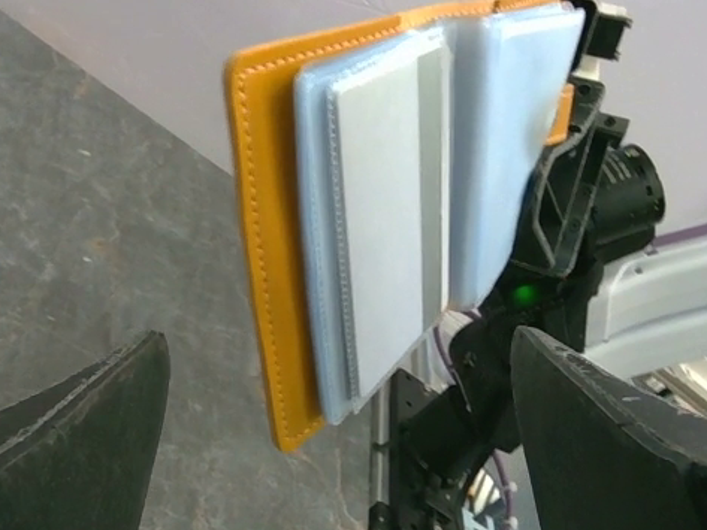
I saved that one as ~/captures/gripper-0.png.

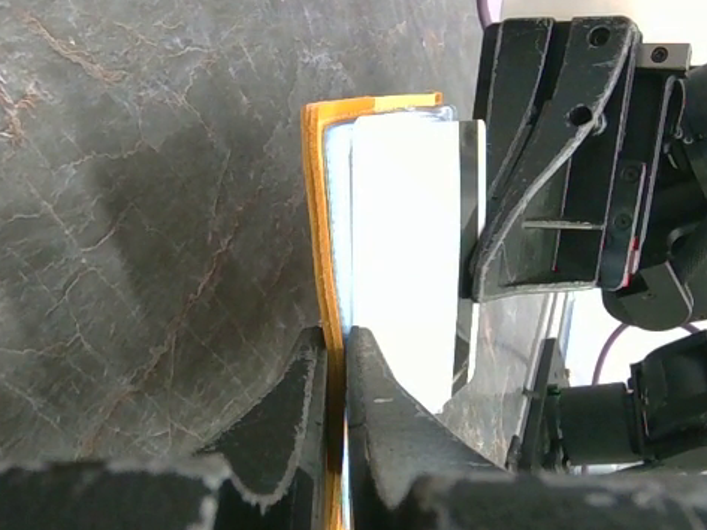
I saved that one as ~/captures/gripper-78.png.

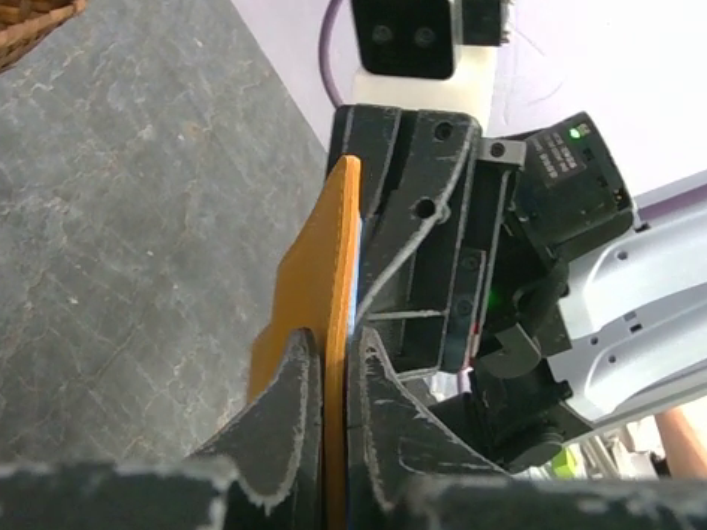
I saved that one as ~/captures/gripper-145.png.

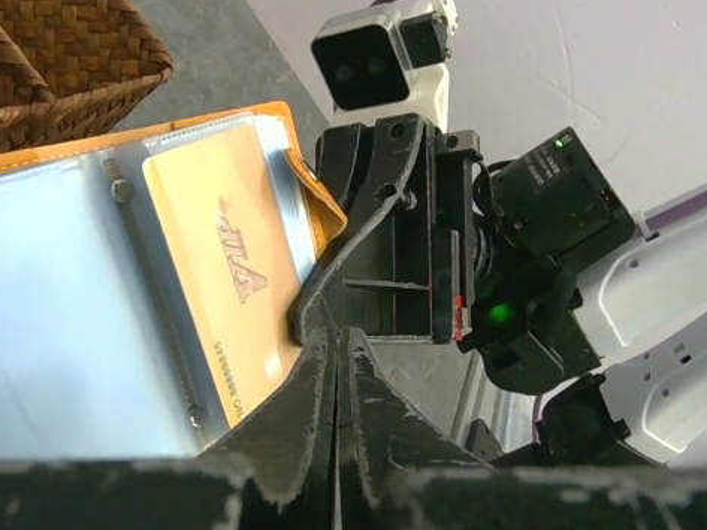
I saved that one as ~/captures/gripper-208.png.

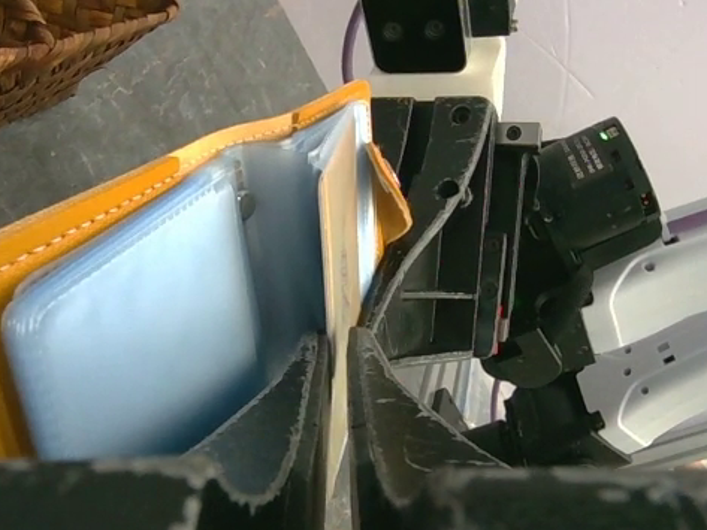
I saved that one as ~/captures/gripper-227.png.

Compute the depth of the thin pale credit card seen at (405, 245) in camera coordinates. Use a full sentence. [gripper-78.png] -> The thin pale credit card seen at (405, 245) lies at roughly 15.9 cm from the camera.
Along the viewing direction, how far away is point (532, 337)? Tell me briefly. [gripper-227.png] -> In camera coordinates, point (532, 337) has a depth of 35.3 cm.
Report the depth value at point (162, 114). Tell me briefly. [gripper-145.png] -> Point (162, 114) sits 44.6 cm from the camera.
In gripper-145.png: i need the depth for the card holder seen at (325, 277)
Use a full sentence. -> The card holder seen at (325, 277) is at a depth of 14.3 cm.
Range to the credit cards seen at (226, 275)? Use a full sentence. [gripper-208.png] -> Relative to the camera, the credit cards seen at (226, 275) sit at a depth of 19.1 cm.
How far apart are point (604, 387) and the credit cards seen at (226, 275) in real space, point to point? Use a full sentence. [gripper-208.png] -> From point (604, 387) to the credit cards seen at (226, 275) it is 37.3 cm.
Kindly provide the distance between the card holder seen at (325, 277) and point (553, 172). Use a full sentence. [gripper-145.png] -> Going straight from the card holder seen at (325, 277) to point (553, 172) covers 20.6 cm.
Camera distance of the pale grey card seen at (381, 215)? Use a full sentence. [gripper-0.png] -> The estimated depth of the pale grey card seen at (381, 215) from the camera is 16.5 cm.
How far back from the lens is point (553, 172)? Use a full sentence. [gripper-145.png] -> The estimated depth of point (553, 172) from the camera is 31.4 cm.
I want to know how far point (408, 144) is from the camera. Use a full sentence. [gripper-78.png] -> Relative to the camera, point (408, 144) sits at a depth of 15.1 cm.
